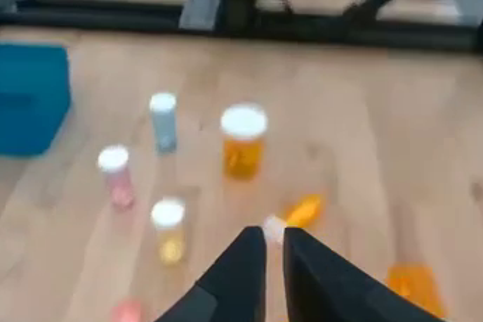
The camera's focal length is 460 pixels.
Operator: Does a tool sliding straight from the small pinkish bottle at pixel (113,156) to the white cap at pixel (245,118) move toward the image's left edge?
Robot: No
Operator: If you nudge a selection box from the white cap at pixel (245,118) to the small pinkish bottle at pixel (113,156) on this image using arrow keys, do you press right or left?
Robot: Left
